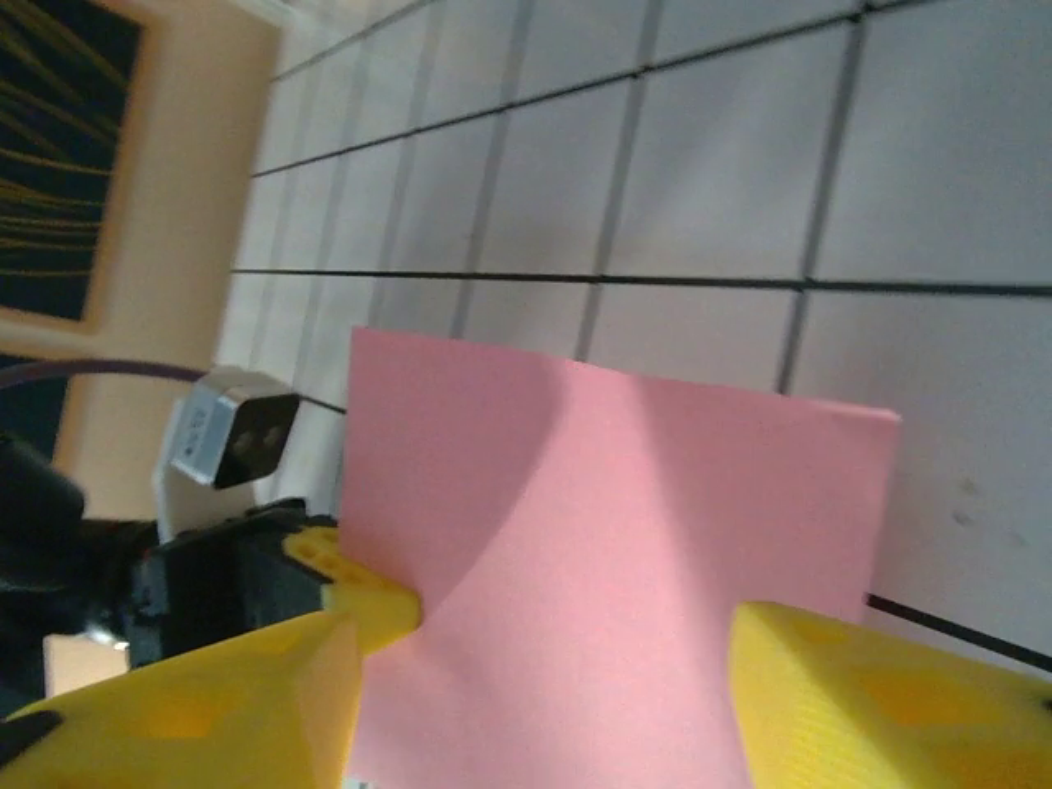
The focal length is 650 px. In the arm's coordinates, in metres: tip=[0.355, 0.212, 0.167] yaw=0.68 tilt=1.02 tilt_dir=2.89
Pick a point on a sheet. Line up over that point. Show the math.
Sheet: pixel (625, 525)
Going straight down, the gripper lands at: (893, 610)
Offset right in the image ≈ -0.058 m
Offset up in the image ≈ 0.027 m
Image right, in the arm's axes = (cos(yaw), sin(yaw)) = (cos(0.68), sin(0.68)) = (0.778, 0.629)
Image up, in the arm's axes = (-sin(yaw), cos(yaw)) = (-0.629, 0.778)
Move = offset right × image right + offset up × image up = -0.058 × (0.778, 0.629) + 0.027 × (-0.629, 0.778) = (-0.062, -0.015) m
Goal = tip + move = (0.355, 0.212) + (-0.062, -0.015) = (0.293, 0.197) m
Distance to move = √((-0.062)² + (-0.015)²) = 0.064 m
Already lined up (within 0.02 m)? 0.064 ≥ 0.02, so no
